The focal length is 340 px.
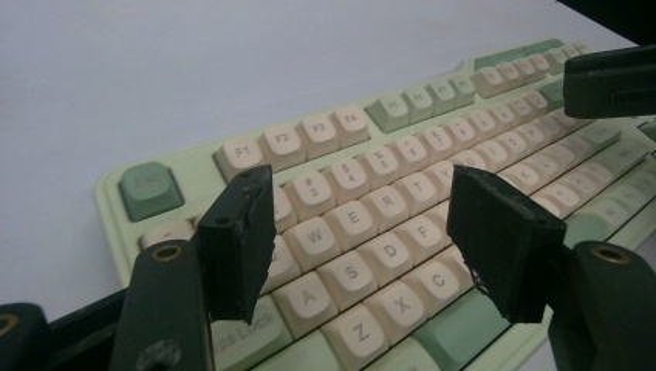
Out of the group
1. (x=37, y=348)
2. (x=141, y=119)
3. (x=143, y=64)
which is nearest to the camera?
(x=37, y=348)

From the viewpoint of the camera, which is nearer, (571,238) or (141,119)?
(571,238)

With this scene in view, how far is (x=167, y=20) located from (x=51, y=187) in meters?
0.165

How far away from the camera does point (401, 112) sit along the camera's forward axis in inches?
6.99

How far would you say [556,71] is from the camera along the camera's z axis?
0.824 feet

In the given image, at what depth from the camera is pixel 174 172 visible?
13.8 cm

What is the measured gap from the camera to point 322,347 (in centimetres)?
10.7

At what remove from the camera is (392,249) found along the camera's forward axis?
13.3 centimetres

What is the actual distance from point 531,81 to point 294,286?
225mm

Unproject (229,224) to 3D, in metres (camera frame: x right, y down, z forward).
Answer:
(-0.020, 0.008, 0.068)

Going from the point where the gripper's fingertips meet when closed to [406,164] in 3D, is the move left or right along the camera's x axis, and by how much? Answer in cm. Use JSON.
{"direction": "right", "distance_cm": 2.7}

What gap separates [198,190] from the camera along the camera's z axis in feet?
0.447

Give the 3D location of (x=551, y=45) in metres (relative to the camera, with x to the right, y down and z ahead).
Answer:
(0.187, -0.117, 0.278)

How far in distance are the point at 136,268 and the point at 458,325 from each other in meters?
0.108

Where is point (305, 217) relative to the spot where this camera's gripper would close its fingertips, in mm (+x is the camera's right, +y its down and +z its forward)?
(-19, 11, 25)

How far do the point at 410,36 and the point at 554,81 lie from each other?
0.133 metres

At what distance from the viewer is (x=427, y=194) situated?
0.505 ft

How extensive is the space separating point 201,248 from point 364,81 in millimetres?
216

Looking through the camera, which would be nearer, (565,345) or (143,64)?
(565,345)

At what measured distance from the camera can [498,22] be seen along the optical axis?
0.373m

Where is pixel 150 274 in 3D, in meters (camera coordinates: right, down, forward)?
(-0.032, 0.016, 0.061)

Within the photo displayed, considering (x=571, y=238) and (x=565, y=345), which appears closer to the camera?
(x=565, y=345)

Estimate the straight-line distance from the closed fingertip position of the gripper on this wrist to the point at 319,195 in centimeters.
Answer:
3.0

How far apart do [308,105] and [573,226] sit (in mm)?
165

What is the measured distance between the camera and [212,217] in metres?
0.071

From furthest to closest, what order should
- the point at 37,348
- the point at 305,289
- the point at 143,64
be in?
the point at 143,64
the point at 305,289
the point at 37,348

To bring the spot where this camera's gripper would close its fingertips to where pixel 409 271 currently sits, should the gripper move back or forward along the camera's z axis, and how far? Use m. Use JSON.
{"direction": "forward", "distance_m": 0.024}
